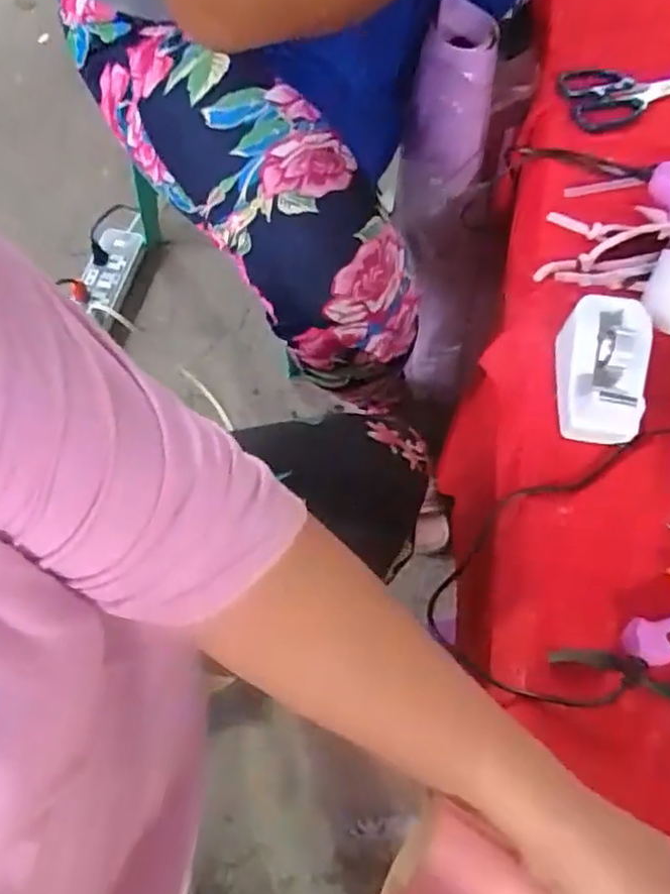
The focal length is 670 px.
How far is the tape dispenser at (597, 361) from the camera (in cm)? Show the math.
Edge pixels: (609, 295), (592, 444)
Actual size: about 10.8 cm
Apparent size = sqrt((609 - 592)^2 + (444 - 295)^2) = 150 px
Depth = focal length * actual size / apparent size = 670 * 10.8 / 150 = 48.2 cm
